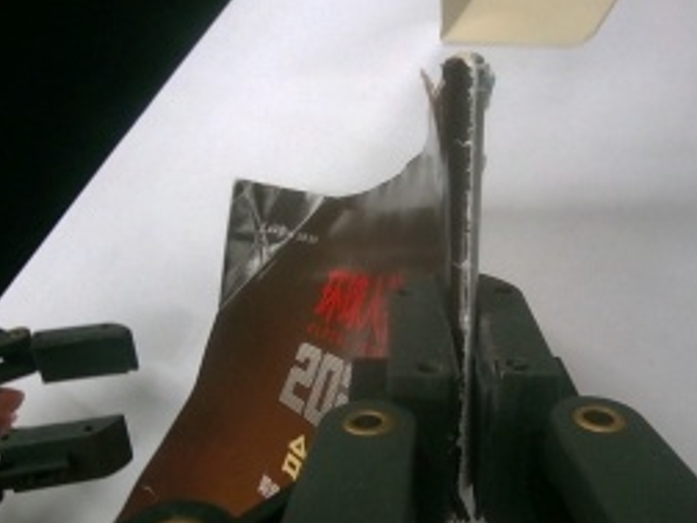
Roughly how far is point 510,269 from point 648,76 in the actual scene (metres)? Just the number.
0.098
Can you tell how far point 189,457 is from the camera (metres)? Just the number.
0.254
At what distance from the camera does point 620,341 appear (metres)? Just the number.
0.182
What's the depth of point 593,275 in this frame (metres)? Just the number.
0.199
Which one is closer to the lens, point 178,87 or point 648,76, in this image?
point 648,76
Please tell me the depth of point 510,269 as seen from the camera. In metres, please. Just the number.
0.220
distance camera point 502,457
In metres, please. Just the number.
0.077
